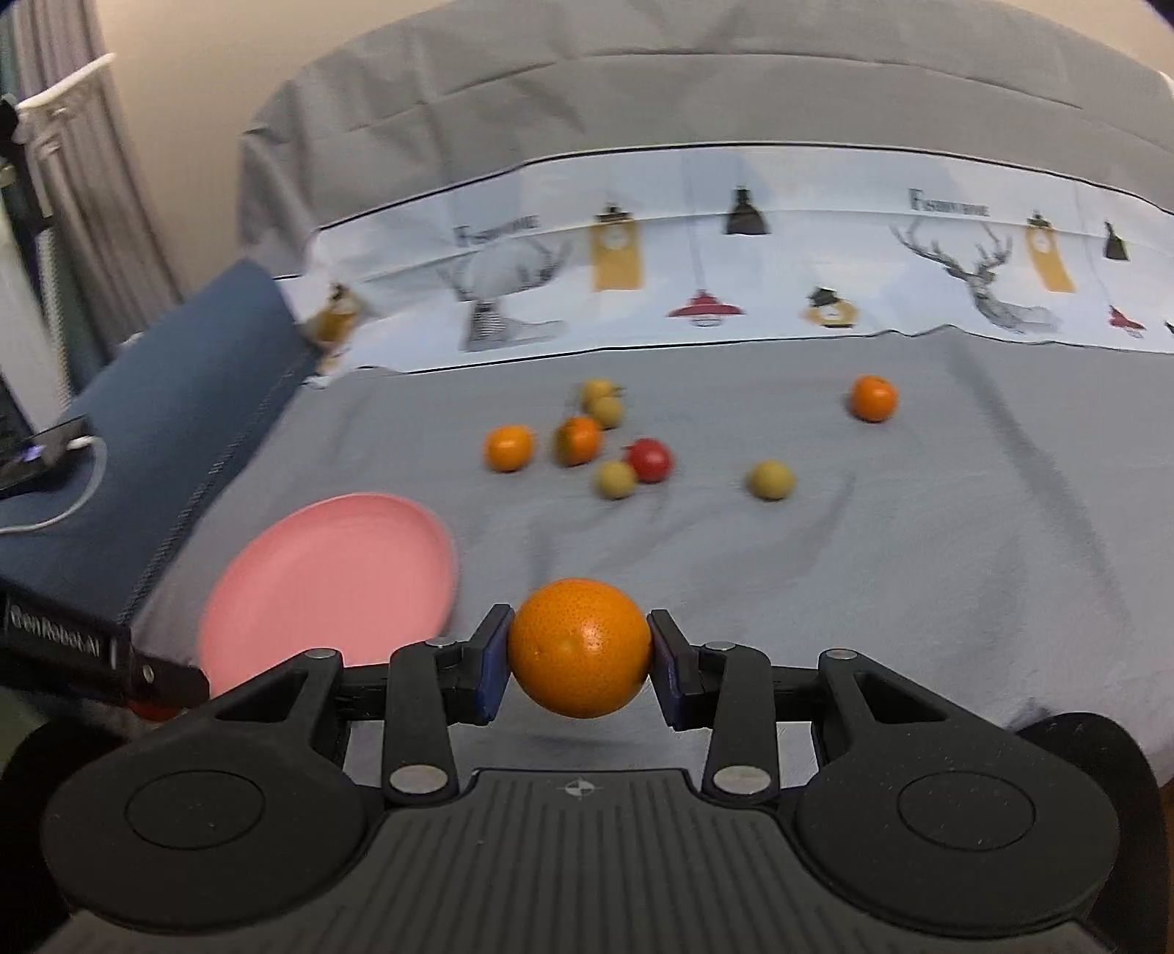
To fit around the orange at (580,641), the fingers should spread 3.3 cm.
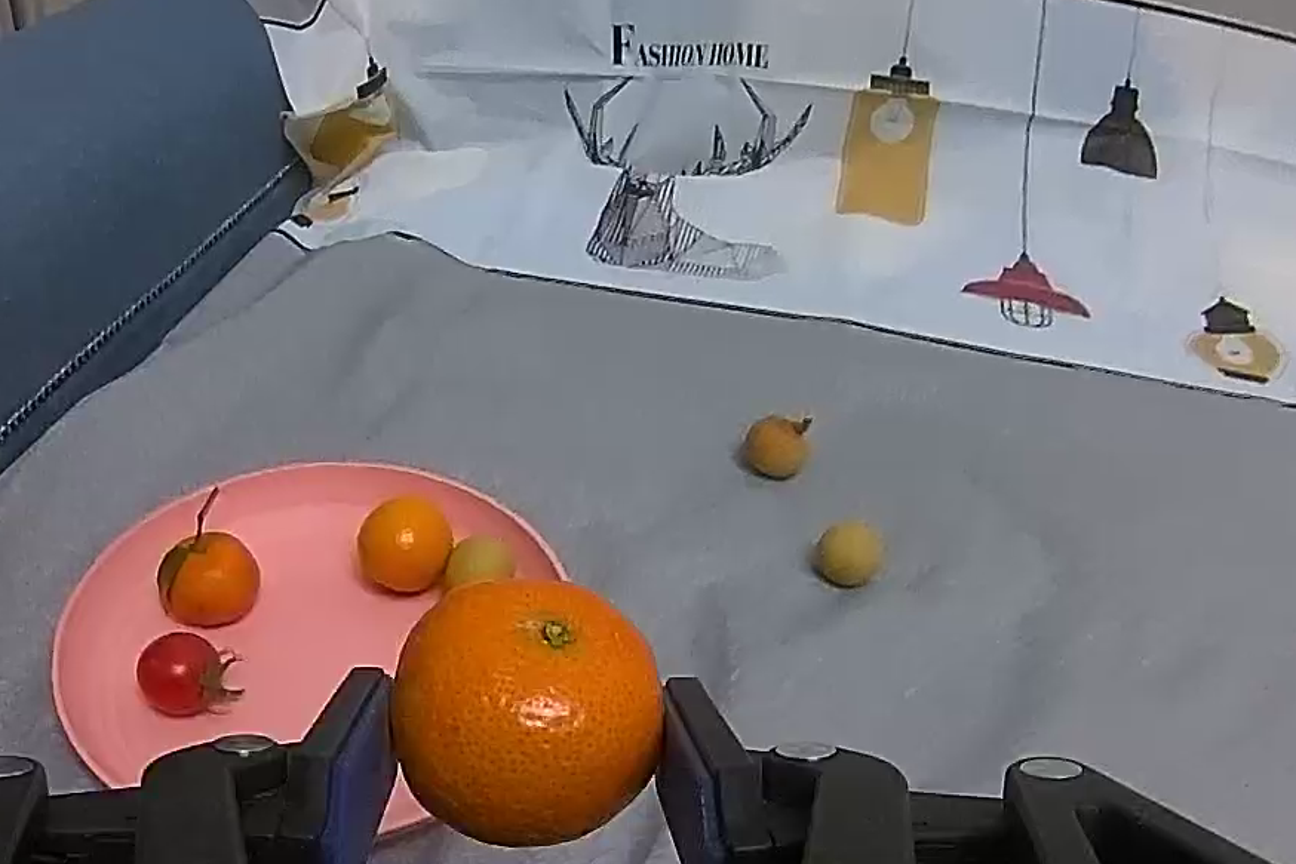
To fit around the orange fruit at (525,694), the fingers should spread 3.2 cm.
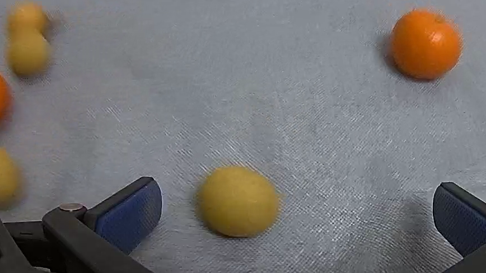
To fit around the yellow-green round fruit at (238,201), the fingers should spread 3.1 cm.
